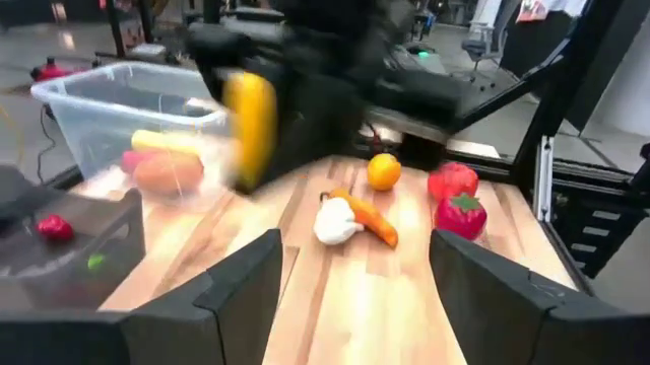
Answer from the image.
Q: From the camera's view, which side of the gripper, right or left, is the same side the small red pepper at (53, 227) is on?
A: Left
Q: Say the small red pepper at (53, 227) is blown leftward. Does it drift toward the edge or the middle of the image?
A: The edge
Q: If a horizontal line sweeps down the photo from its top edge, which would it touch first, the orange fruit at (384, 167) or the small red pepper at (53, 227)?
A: The orange fruit
